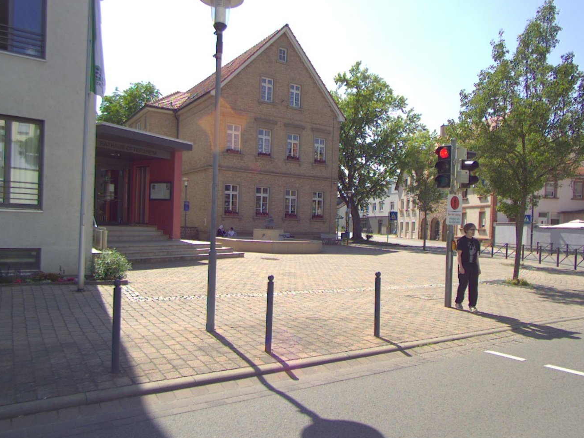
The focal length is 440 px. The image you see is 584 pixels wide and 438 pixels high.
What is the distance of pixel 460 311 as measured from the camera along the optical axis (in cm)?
816

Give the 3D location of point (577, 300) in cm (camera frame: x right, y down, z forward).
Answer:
(649, 178, 1027)

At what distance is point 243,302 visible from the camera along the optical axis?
8015 mm

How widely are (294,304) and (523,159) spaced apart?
9098 mm

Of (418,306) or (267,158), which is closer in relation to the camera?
(418,306)

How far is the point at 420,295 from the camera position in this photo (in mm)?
9933

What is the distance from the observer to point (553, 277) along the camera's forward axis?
15.6 metres

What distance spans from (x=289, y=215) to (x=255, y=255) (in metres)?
16.2

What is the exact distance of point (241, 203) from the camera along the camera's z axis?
102 ft

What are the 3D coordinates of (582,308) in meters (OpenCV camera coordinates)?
(5.88, 1.76, 9.15)

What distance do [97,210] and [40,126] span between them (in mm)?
11784

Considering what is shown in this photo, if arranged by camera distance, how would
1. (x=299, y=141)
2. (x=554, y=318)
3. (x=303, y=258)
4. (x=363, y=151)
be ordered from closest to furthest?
(x=554, y=318)
(x=303, y=258)
(x=299, y=141)
(x=363, y=151)

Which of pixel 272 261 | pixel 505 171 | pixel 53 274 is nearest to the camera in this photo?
pixel 53 274

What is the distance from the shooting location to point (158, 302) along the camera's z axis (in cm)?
747

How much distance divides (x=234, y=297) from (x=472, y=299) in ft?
15.2

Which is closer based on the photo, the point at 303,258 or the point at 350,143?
the point at 303,258

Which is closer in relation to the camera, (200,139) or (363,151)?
(200,139)

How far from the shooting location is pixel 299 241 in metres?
22.8

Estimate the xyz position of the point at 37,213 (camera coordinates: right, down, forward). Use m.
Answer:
(-5.72, -0.11, 9.54)

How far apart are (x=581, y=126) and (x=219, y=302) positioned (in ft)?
41.5

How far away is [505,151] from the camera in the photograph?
45.4 ft

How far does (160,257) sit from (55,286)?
5729 mm

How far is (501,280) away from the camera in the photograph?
43.1 ft
